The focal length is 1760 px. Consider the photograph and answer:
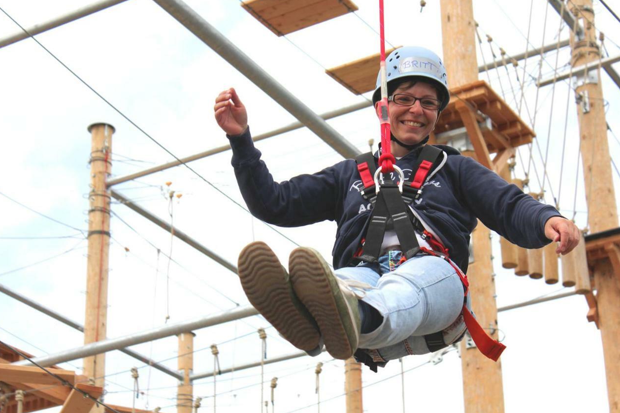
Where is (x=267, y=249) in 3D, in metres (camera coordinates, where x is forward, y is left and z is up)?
(5.16, 0.12, -0.13)

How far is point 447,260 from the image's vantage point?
234 inches

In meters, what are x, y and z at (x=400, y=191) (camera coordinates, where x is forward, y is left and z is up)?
(5.98, -0.31, 0.05)

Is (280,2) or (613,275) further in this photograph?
(613,275)

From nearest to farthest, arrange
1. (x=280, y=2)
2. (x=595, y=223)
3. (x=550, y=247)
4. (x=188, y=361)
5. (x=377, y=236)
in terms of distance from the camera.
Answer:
(x=377, y=236)
(x=280, y=2)
(x=550, y=247)
(x=595, y=223)
(x=188, y=361)

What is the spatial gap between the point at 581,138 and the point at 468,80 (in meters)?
5.05

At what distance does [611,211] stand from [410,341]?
1084 cm

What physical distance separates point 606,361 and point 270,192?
973 cm

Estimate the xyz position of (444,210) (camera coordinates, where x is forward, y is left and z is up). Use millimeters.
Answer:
(6135, -470, -14)

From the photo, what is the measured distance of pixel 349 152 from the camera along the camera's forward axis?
12814 millimetres

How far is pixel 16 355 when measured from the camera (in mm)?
15269

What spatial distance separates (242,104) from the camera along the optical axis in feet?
20.1

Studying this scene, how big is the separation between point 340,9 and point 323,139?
119 cm

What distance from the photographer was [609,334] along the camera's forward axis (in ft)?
50.9

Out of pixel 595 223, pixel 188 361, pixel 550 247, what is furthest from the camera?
pixel 188 361

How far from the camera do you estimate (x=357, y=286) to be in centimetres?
548

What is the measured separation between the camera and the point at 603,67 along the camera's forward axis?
721 inches

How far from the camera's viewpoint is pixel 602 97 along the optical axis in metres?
17.5

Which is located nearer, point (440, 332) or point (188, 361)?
point (440, 332)

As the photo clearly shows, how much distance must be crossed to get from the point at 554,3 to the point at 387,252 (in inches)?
452

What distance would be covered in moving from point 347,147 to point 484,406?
2.30 m

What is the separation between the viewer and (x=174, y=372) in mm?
21242
